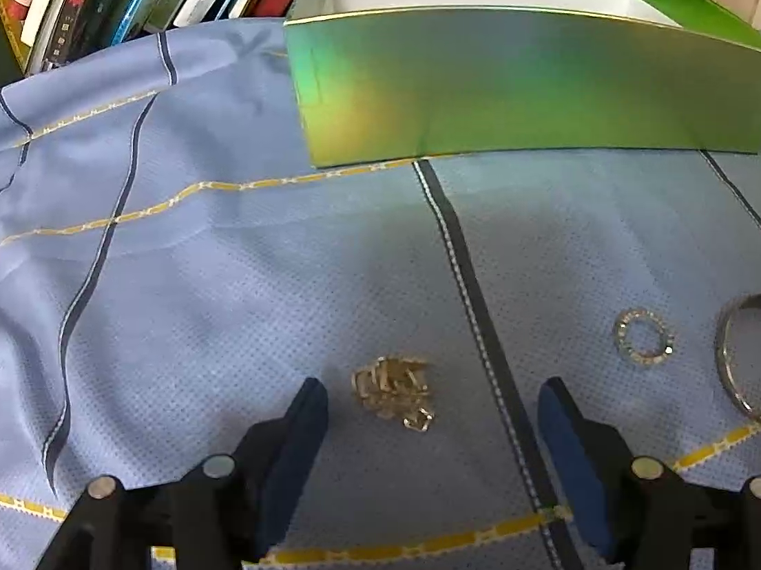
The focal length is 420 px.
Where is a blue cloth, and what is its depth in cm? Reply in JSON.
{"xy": [122, 266], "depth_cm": 15.5}
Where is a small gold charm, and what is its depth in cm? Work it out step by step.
Position in the image: (390, 387)
Opposite edges: (355, 394), (430, 394)
Span in pixels = 430 − 355 = 75 px
True span ≈ 2.3 cm
Depth = focal length × true span / span in pixels = 420 × 2.3 / 75 = 12.9 cm
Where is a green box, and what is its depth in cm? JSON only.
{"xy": [425, 48], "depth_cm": 14.6}
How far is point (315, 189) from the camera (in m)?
0.179
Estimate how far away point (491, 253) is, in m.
0.158
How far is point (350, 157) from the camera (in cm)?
18.5
